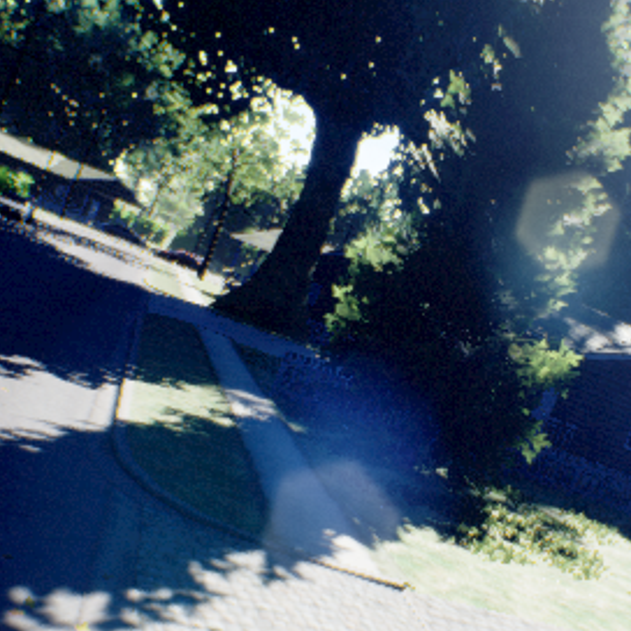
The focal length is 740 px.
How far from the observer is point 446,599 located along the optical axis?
9149 millimetres

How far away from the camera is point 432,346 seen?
15.1m

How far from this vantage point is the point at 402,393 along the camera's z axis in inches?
598

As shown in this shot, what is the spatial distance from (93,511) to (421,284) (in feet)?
31.3

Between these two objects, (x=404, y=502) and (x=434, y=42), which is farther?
(x=434, y=42)

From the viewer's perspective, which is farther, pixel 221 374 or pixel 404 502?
pixel 221 374

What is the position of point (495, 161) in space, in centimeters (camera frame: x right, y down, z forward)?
(388, -326, 1553)

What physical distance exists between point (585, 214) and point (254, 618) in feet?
38.2

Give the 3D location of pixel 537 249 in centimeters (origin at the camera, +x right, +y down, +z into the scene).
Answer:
(498, -146, 1605)

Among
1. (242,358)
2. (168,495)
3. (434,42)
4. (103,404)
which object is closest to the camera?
(168,495)

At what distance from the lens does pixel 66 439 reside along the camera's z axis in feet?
34.5

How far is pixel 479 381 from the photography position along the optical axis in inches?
575

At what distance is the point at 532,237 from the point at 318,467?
632 centimetres

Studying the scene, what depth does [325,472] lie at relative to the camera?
45.6ft

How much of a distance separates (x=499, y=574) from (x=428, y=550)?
4.09ft

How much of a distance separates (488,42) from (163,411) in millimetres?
26180

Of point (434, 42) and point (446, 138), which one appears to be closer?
point (446, 138)

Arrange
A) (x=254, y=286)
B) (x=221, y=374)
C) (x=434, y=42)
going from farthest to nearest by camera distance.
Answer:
(x=254, y=286) > (x=434, y=42) > (x=221, y=374)

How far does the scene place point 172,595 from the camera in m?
6.89

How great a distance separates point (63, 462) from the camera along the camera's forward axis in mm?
9499

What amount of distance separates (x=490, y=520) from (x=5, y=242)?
2720 centimetres

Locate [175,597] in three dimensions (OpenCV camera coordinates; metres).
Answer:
(-1.19, 2.52, 6.86)

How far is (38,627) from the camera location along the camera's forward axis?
5.75 meters
